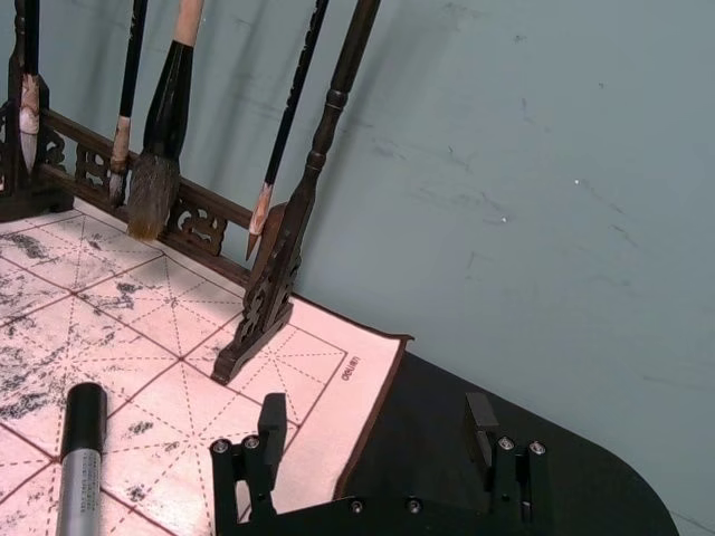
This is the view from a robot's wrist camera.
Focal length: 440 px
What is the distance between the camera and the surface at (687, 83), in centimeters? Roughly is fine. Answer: About 31 cm.
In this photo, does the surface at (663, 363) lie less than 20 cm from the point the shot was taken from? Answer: No
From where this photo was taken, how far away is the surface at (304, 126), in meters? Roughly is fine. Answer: 0.40 m.
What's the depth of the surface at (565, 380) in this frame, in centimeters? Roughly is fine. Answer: Close to 40 cm.
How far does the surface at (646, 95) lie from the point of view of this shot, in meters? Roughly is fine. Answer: Roughly 0.32 m from the viewpoint.
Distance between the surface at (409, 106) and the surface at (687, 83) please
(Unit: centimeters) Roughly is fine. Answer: It comes to 20 cm.
